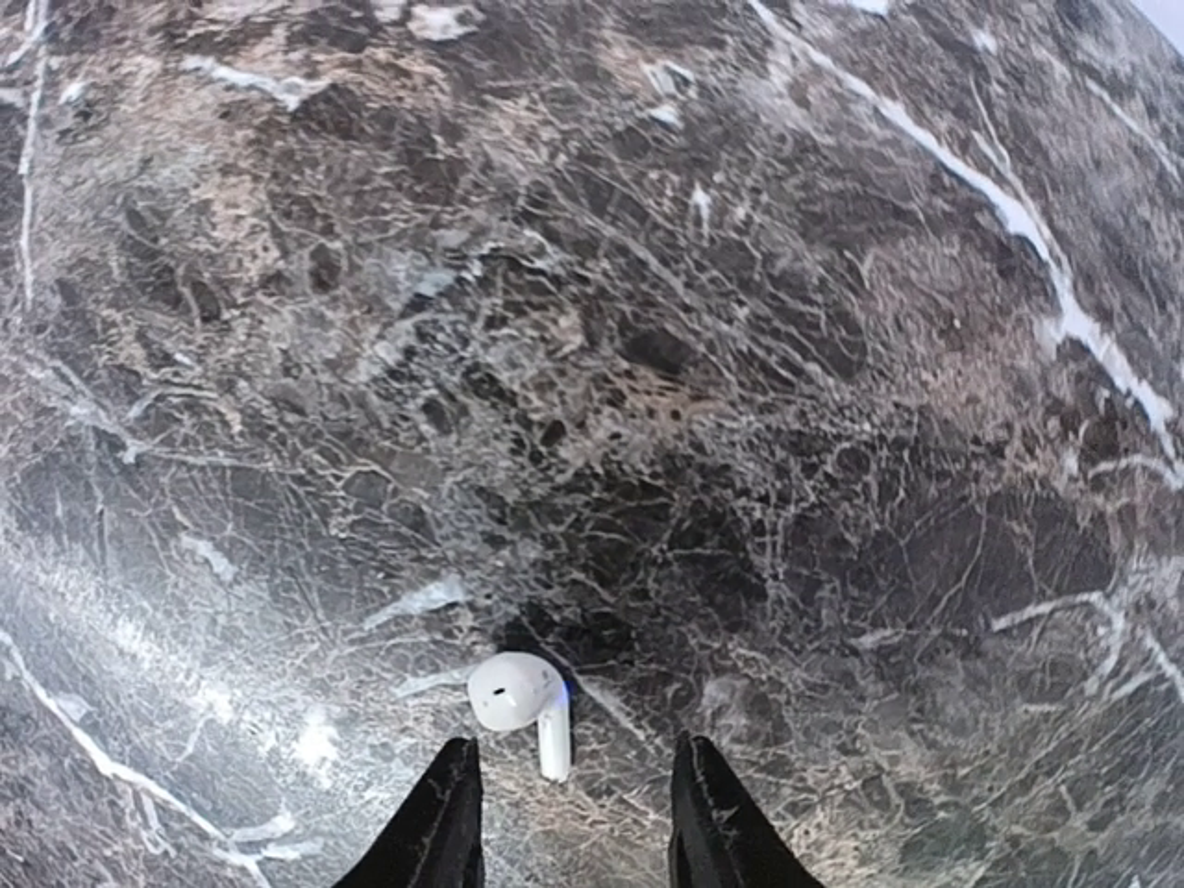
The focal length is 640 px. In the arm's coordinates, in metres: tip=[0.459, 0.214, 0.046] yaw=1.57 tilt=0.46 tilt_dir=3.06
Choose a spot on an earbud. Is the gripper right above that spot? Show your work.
Earbud: pixel (515, 689)
Going straight down, the gripper lands at: (572, 708)
Offset right in the image ≈ -0.010 m
Offset up in the image ≈ 0.008 m
Image right, in the arm's axes = (cos(yaw), sin(yaw)) = (cos(1.57), sin(1.57)) = (0.001, 1.000)
Image up, in the arm's axes = (-sin(yaw), cos(yaw)) = (-1.000, 0.001)
Move = offset right × image right + offset up × image up = -0.010 × (0.001, 1.000) + 0.008 × (-1.000, 0.001) = (-0.008, -0.010) m
Target = tip + move = (0.459, 0.214) + (-0.008, -0.010) = (0.451, 0.204) m
Distance to move = √((-0.008)² + (-0.010)²) = 0.013 m
Lined up (within 0.02 m)? 0.013 < 0.02, so yes
